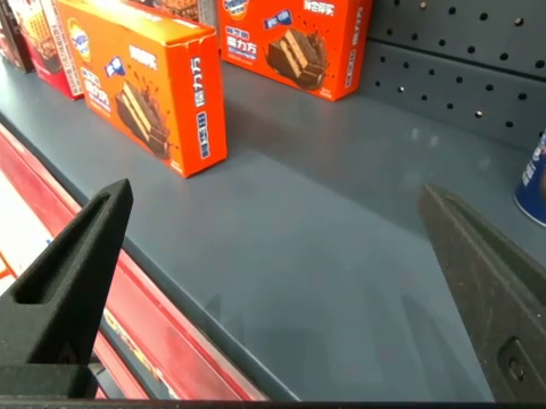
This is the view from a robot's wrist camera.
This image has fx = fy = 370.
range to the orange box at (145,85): 27.1cm.
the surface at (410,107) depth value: 40.8cm.
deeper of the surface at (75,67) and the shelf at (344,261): The surface at (75,67).
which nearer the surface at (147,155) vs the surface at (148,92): The surface at (148,92).
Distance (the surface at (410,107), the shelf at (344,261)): 23.5cm.
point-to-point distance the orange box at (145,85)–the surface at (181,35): 5.2cm.
